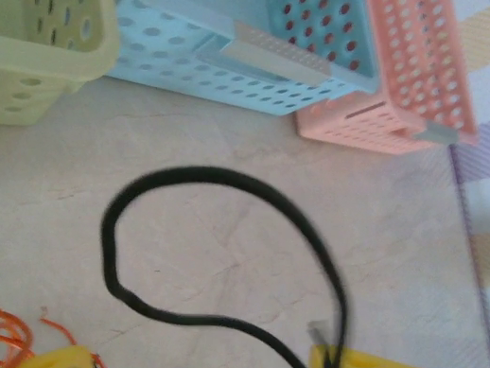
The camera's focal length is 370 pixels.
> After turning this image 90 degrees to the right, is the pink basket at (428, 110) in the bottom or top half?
bottom
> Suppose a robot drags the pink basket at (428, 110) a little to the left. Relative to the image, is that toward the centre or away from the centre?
toward the centre
